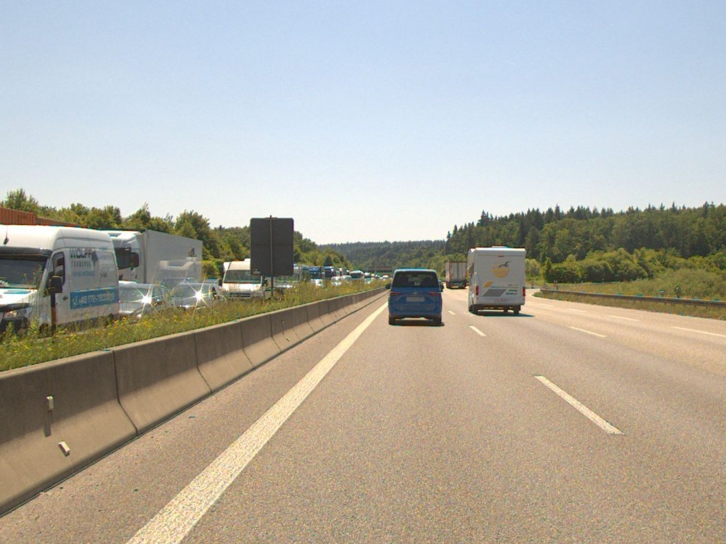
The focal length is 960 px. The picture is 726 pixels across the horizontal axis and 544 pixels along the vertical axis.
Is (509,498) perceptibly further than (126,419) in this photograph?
No

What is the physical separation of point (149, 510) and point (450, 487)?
2090 millimetres

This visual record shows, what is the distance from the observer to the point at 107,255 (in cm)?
2200

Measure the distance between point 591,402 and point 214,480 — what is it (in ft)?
19.5

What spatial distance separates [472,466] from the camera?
7.69 meters

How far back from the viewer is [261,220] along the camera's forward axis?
28422mm

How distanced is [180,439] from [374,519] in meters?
3.57

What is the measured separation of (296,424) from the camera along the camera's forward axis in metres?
10.0

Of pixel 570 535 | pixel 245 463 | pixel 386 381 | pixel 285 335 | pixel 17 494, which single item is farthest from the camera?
pixel 285 335

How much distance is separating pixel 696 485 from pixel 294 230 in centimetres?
2199

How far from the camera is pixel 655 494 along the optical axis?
6.66 m

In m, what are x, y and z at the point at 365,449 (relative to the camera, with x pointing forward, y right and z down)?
(8.43, 0.02, 1.48)

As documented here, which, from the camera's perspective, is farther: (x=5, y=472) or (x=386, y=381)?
(x=386, y=381)

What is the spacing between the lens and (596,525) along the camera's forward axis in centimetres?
584

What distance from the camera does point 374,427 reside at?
9715mm

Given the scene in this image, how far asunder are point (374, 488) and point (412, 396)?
18.2ft

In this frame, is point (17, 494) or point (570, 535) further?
point (17, 494)

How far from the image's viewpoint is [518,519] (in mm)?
5945

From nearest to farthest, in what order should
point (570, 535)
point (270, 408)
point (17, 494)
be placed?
point (570, 535)
point (17, 494)
point (270, 408)

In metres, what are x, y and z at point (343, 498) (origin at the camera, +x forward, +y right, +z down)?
(6.60, -0.13, 1.47)

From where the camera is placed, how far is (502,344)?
22092mm

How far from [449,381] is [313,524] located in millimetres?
8360

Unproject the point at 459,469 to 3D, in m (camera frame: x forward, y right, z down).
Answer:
(7.59, 0.76, 1.49)
